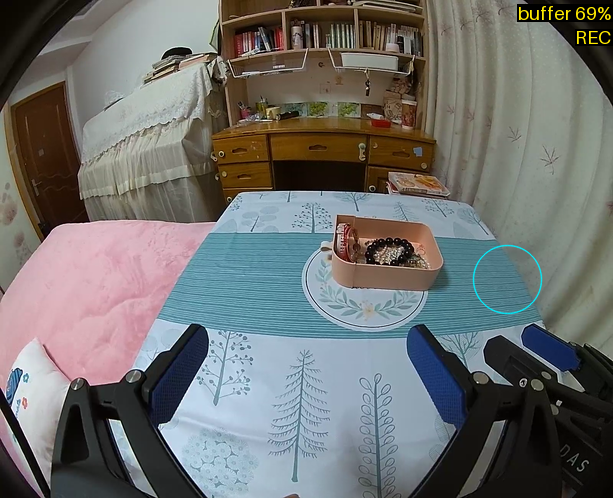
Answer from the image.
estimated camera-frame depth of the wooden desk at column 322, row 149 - 108.8 cm
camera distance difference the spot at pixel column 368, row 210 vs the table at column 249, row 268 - 12.9 cm
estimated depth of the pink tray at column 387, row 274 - 32.6 cm
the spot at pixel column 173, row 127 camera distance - 107.2 cm
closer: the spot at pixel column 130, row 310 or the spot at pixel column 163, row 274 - the spot at pixel column 130, row 310
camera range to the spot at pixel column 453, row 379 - 6.4 cm
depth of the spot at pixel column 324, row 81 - 124.8 cm
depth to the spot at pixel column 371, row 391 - 23.3 cm
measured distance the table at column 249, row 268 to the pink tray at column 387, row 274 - 22.7 cm
